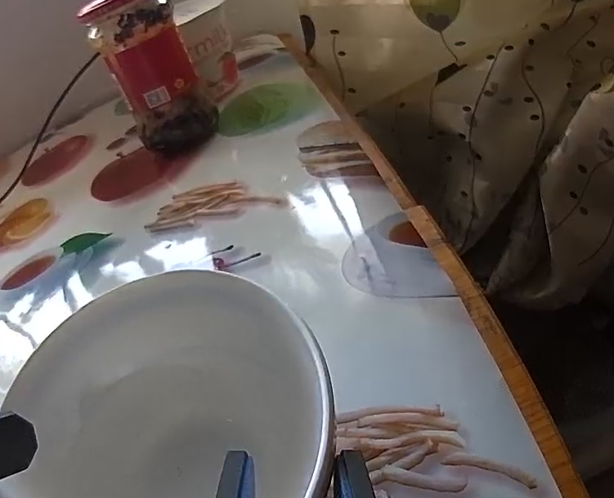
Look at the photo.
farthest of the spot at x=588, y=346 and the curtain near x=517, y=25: The spot at x=588, y=346.
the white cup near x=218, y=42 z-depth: 16.3 inches.
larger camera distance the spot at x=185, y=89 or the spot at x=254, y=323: The spot at x=185, y=89.
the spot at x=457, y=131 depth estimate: 16.2 inches.
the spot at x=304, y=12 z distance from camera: 18.3 inches.
